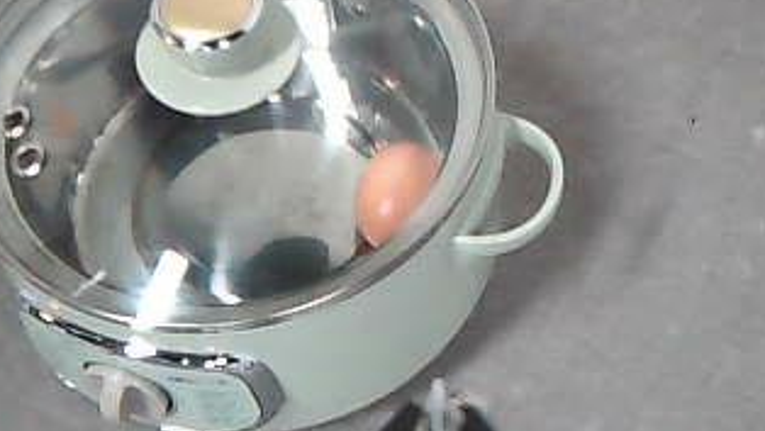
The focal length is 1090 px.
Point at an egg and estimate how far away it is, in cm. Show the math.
Pixel: (398, 174)
Edge pixels: (360, 230), (421, 145)
Size in the image = √((421 - 360)² + (230 - 145)²) = 105 px
Physical size ≈ 5.2 cm
Distance = focal length · physical size / size in the image = 1090 · 5.2 / 105 = 54.0 cm
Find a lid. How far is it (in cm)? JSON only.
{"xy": [225, 113], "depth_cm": 44.9}
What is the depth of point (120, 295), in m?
0.45
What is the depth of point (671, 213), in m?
0.61
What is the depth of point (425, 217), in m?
0.46
